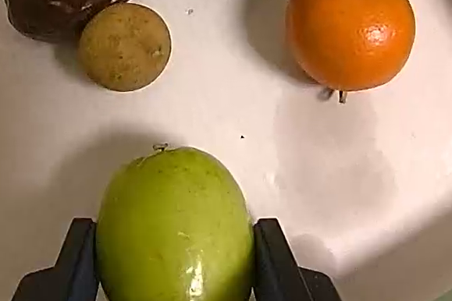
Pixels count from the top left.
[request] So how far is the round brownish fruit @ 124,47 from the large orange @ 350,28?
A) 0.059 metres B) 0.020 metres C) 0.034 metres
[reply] A
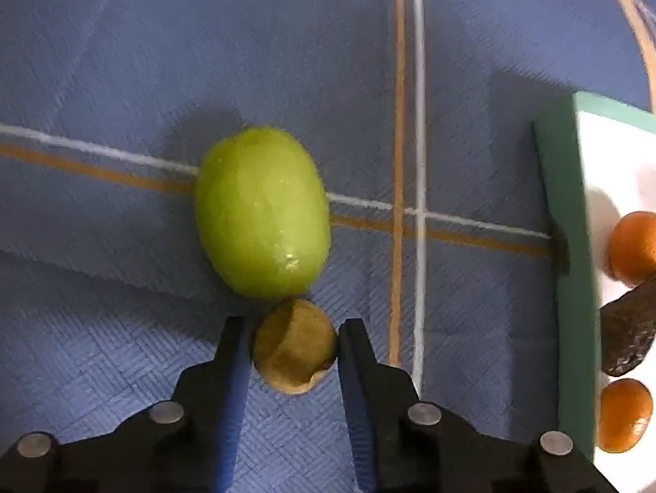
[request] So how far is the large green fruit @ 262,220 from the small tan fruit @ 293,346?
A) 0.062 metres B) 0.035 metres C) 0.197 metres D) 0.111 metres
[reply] B
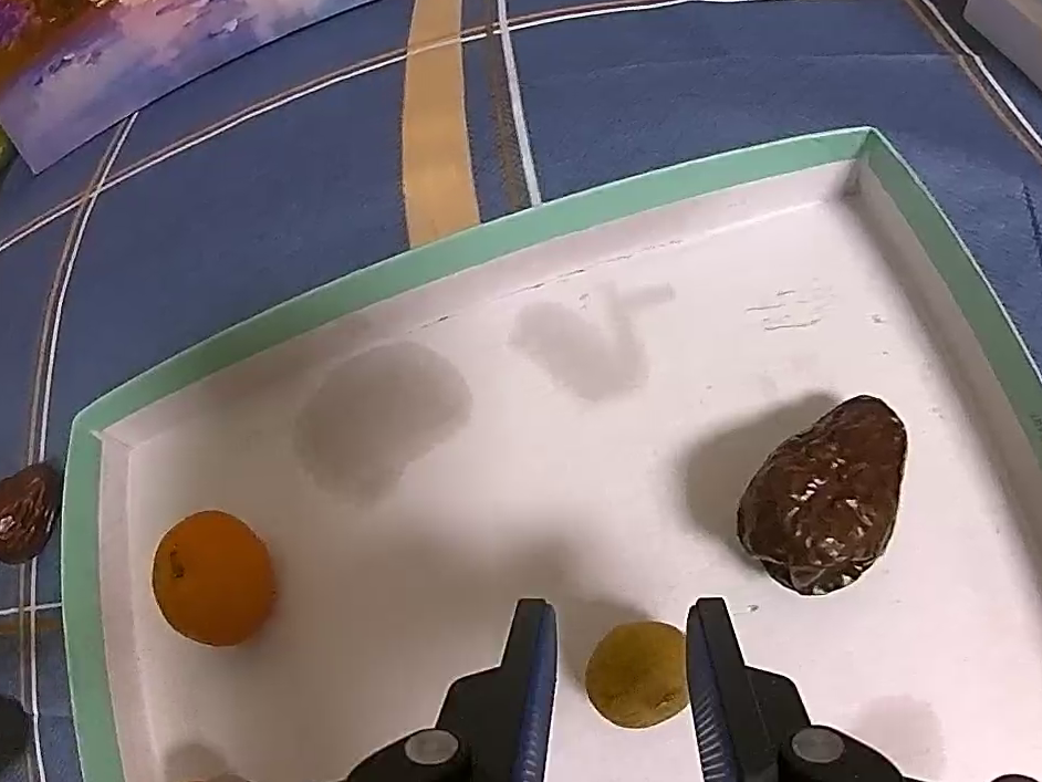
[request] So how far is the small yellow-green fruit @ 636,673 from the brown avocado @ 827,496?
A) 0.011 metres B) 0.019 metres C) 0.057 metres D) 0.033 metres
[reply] C
